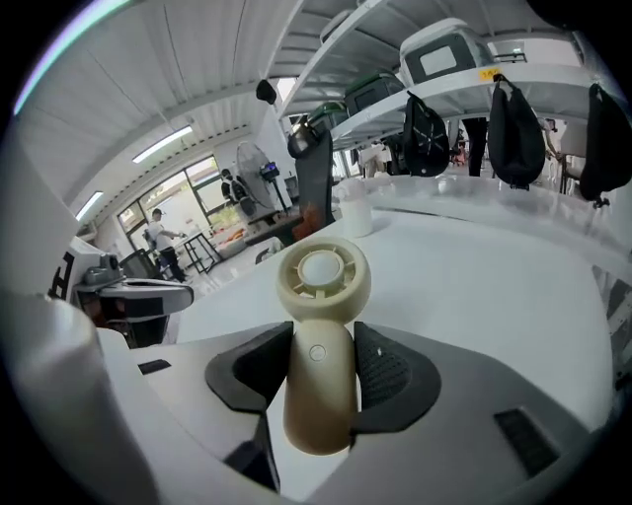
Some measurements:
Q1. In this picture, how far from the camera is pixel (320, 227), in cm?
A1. Around 76.0 centimeters.

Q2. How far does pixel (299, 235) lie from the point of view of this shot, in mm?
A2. Around 637 millimeters.

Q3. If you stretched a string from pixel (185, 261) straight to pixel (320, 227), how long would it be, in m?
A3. Around 3.865 meters.

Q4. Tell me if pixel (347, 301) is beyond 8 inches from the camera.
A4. No.

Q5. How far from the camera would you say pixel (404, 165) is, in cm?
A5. Around 116.5 centimeters.

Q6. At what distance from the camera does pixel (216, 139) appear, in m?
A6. Around 2.864 meters.

